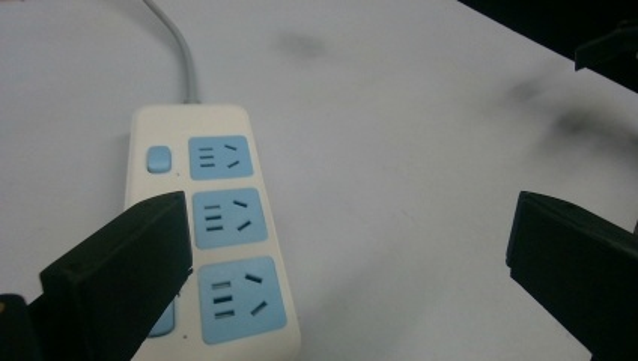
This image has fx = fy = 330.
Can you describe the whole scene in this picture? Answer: A white power strip with light blue socket panels lies on a pale, plain surface, with its grey cord running off toward the top. Two dark gripper fingers come in from the left and right, the left one covering part of the strip. There are some blurry dark smudges on the right and a black area in the top right corner.
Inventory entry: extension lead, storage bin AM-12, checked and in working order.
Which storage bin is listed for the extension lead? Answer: AM-12
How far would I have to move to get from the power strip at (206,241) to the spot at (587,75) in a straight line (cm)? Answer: 56.8
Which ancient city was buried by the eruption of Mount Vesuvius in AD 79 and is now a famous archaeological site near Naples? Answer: The city was Pompeii.
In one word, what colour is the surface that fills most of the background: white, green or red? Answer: White
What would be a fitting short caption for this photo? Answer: Gripper reaching over a tabletop
